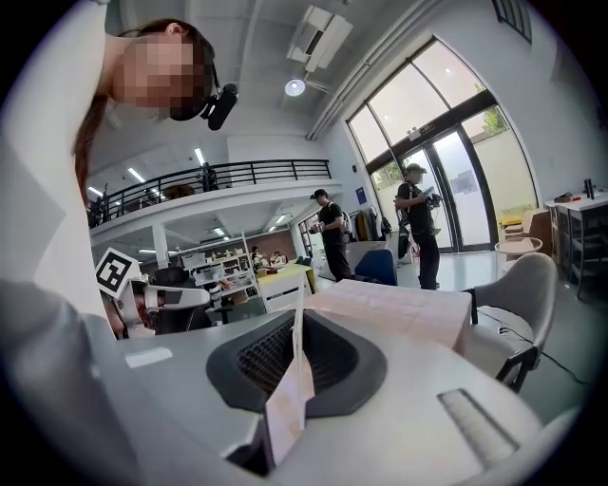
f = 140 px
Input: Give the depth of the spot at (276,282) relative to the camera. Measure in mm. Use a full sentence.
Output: Relative to the camera, the spot at (276,282) sits at a depth of 1010 mm.
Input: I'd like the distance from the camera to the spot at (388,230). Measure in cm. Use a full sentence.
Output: From the viewpoint of this photo, the spot at (388,230) is 310.8 cm away.
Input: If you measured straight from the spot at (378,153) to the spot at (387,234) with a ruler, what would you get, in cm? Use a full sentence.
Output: The estimated distance from the spot at (387,234) to the spot at (378,153) is 224.5 cm.
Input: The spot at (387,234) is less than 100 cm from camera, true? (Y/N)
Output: N
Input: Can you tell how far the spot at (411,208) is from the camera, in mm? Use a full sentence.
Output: The depth of the spot at (411,208) is 1438 mm.
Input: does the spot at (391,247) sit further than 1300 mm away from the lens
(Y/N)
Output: Y
